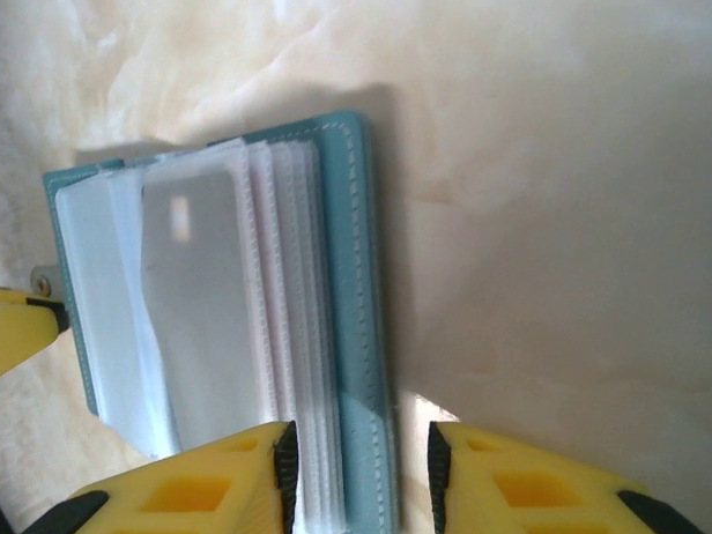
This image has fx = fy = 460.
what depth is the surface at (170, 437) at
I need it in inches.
6 in

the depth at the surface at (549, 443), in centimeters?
8 cm

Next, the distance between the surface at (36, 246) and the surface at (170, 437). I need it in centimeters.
15 cm

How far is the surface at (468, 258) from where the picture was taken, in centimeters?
9 cm

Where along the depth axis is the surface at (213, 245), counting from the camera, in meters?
0.10 m

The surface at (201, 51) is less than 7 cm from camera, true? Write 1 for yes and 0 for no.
0

